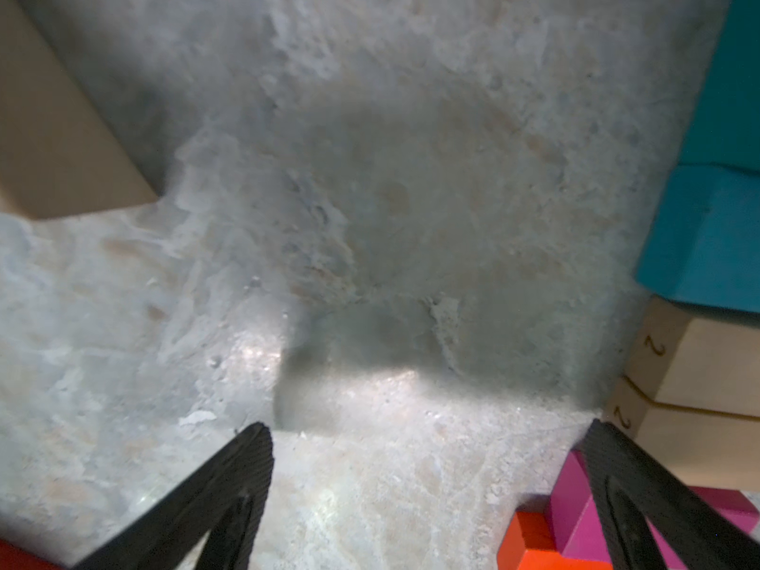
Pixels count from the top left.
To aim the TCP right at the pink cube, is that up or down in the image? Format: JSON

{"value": "down"}

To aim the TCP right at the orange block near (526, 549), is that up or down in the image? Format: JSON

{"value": "down"}

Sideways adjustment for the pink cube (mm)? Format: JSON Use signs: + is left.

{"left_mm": -48}

